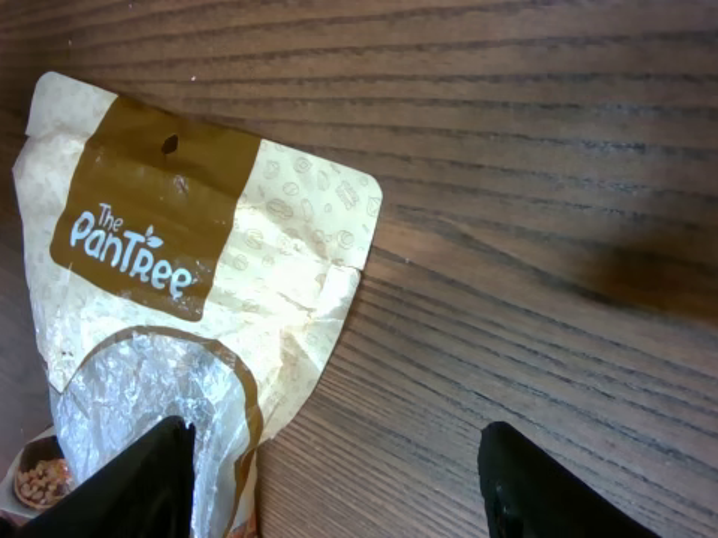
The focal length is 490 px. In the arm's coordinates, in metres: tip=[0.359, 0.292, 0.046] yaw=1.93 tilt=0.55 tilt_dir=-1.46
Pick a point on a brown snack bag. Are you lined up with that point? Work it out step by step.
Brown snack bag: at (198, 226)
Spot straight below the gripper: (448, 341)
Gap right in the image: about -0.081 m
Gap up in the image: about 0.027 m
Image right, in the arm's axes = (cos(yaw), sin(yaw)) = (cos(1.93), sin(1.93)) = (-0.352, 0.936)
Image up, in the arm's axes = (-sin(yaw), cos(yaw)) = (-0.936, -0.352)
Move = gap right * image right + gap up * image up = -0.081 * (-0.352, 0.936) + 0.027 * (-0.936, -0.352) = (0.003, -0.085) m
Target = tip + move = (0.359, 0.292) + (0.003, -0.085) = (0.362, 0.207) m
Distance to move = sqrt(0.003^2 + (-0.085)^2) = 0.085 m
Lined up (within 0.02 m)? 0.085 >= 0.02, so no
